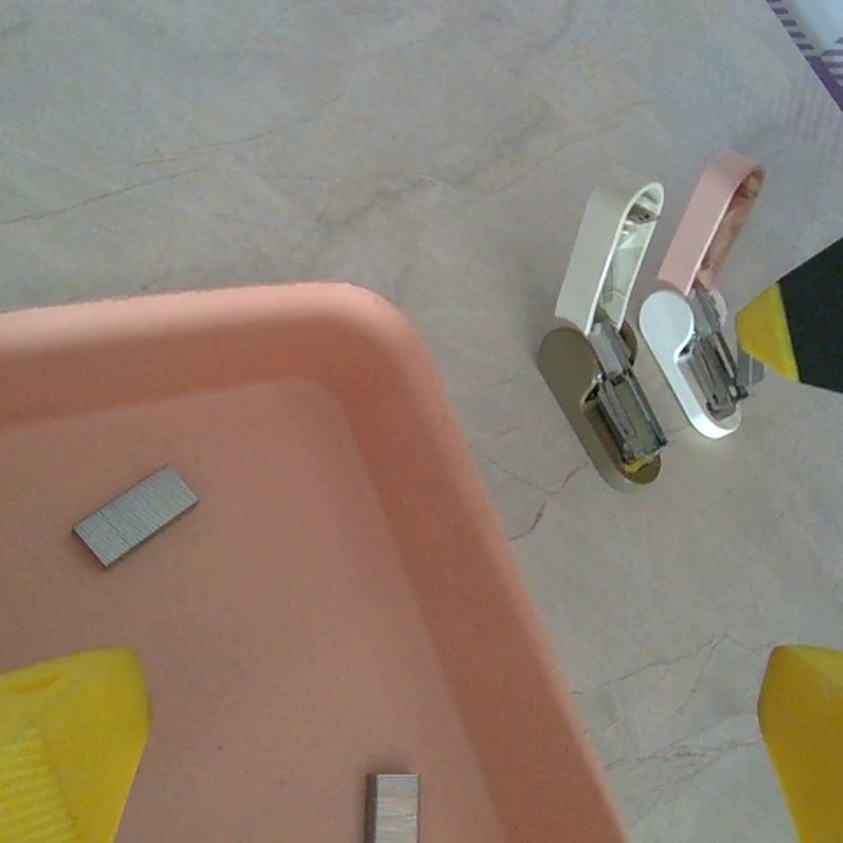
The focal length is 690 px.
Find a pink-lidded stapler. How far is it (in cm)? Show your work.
Pixel: (682, 315)
Edges: (694, 426), (705, 170)
Span in pixels = √((705 − 694)² + (426 − 170)²) = 256 px
Real span ≈ 10.2 cm
Distance = focal length × real span ÷ span in pixels = 690 × 10.2 ÷ 256 = 27.5 cm
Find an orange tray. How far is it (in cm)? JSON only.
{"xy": [331, 624], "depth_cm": 18.7}
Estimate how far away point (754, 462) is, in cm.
30.3
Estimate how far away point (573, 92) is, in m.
0.34
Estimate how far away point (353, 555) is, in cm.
19.7
